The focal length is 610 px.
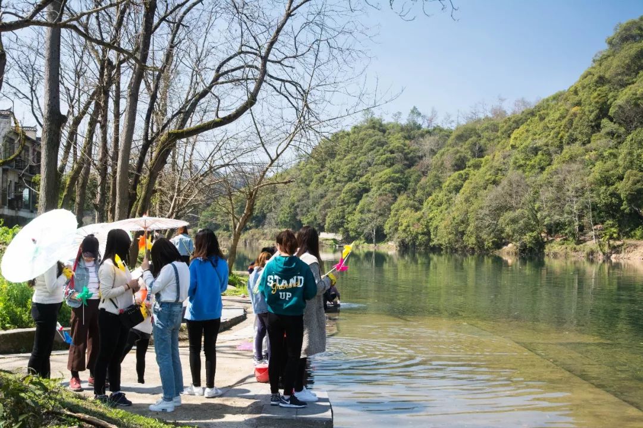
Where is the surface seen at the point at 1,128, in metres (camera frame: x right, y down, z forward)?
(-18.98, -5.10, 36.12)

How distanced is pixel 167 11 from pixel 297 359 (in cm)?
840

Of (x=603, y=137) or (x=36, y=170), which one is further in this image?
(x=603, y=137)

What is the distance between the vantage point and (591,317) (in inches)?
747

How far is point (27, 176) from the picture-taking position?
48.5 m

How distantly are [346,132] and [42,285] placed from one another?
30.9 ft

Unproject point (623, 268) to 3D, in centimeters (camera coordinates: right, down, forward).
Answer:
(2138, 391, 4319)

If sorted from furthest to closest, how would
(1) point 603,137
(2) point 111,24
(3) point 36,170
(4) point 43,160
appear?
(1) point 603,137 > (3) point 36,170 > (2) point 111,24 > (4) point 43,160

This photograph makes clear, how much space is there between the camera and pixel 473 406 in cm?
765

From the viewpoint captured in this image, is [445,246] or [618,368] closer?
[618,368]

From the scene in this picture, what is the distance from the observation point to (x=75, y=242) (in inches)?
295

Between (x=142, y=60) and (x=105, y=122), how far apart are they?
378 centimetres

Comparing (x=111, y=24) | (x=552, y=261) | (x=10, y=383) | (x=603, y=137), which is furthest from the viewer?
(x=603, y=137)

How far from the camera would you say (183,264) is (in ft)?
18.4

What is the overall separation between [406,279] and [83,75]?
77.8ft

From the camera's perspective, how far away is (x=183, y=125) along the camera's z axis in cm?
1302

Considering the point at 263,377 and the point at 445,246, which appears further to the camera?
the point at 445,246

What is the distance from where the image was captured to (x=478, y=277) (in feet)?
120

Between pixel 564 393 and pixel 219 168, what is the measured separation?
10.2 m

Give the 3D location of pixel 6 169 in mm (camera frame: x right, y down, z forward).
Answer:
(-22969, -3275, 44375)

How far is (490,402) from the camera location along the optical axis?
7840 mm

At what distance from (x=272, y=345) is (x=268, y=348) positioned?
92 cm

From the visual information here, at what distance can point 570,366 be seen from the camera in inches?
433
